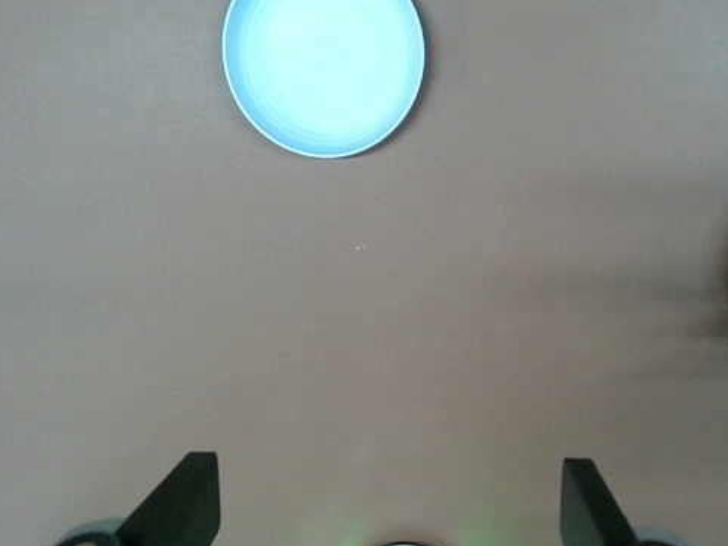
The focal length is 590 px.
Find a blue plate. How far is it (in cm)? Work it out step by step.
Position in the image: (324, 54)
Edge pixels: (223, 50), (423, 50)
Span in the image = 423 - 223 = 200 px
Real span ≈ 19.8 cm
Distance from the camera = focal length · real span / span in the image = 590 · 19.8 / 200 = 58.4 cm
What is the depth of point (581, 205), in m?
0.620
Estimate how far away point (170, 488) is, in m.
0.130
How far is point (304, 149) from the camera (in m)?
0.597
